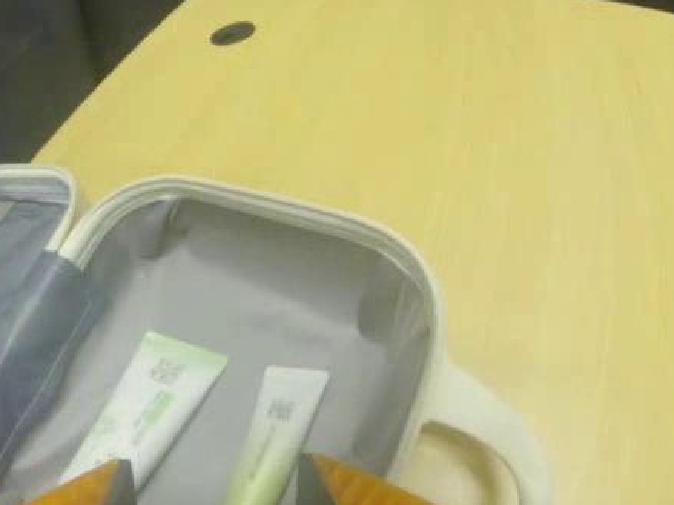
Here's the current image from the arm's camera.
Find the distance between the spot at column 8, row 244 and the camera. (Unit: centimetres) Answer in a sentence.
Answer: Seen from the camera, the spot at column 8, row 244 lies at a depth of 26.7 centimetres.
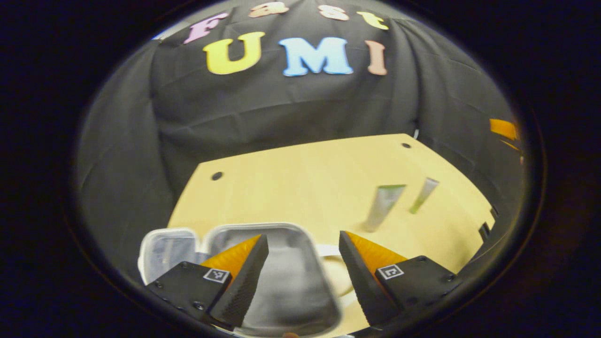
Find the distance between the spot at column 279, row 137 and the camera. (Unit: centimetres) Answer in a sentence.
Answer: Seen from the camera, the spot at column 279, row 137 lies at a depth of 89.4 centimetres.
